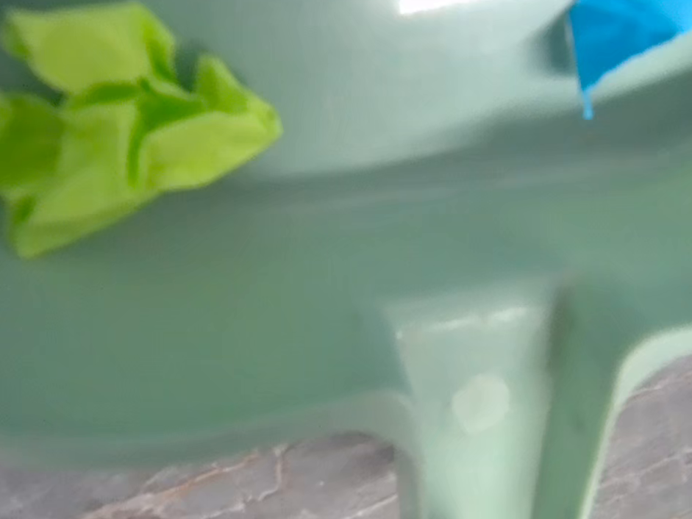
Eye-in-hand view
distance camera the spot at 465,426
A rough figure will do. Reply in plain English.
The camera is separated from the spot at 465,426 by 7 centimetres.
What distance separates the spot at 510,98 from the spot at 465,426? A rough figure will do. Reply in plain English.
The 3D distance between the spot at 510,98 and the spot at 465,426 comes to 4 centimetres.
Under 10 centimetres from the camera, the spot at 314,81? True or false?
True
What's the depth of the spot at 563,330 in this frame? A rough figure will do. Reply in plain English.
From the viewpoint of this photo, the spot at 563,330 is 6 centimetres away.
